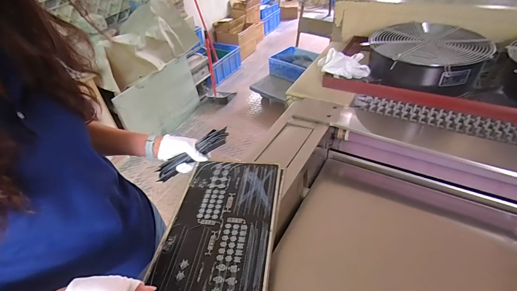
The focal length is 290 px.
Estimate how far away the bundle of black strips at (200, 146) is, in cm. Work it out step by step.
Endpoints: (156, 181), (229, 134)
True size ≈ 21.1 cm
Apparent size = √((229 - 156)² + (181 - 134)²) = 87 px
Distance from the camera = focal length × true size / apparent size = 290 × 21.1 / 87 = 70.3 cm
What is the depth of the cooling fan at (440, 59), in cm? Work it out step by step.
Endpoints: (369, 37), (492, 57)
True size ≈ 38.8 cm
Apparent size = √((492 - 369)² + (57 - 37)²) = 125 px
Distance from the camera = focal length × true size / apparent size = 290 × 38.8 / 125 = 90.0 cm
